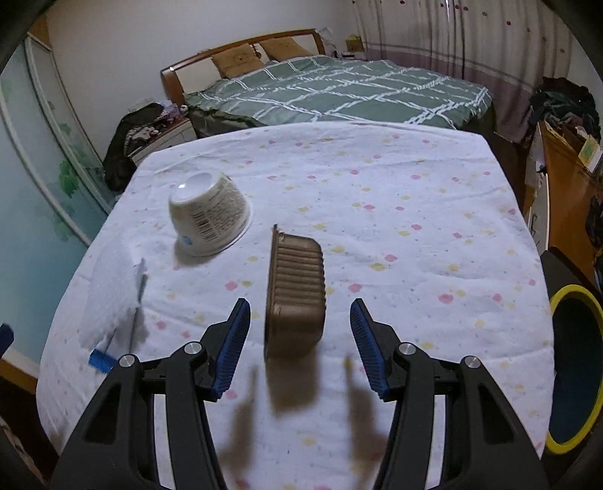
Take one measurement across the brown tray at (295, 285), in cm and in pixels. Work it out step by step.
True span ≈ 2.8 cm
Edge pixels: (267, 292), (325, 296)
Span in pixels = √((325 − 267)² + (296 − 292)²) = 58 px
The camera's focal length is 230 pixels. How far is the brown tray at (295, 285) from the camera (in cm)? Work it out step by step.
Depth = focal length × true span / span in pixels = 230 × 2.8 / 58 = 11.1 cm
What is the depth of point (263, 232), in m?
0.219
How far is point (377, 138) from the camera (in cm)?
27.0
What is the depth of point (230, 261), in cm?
20.4
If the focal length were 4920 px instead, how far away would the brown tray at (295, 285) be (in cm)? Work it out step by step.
Depth = focal length × true span / span in pixels = 4920 × 2.8 / 58 = 237.5 cm
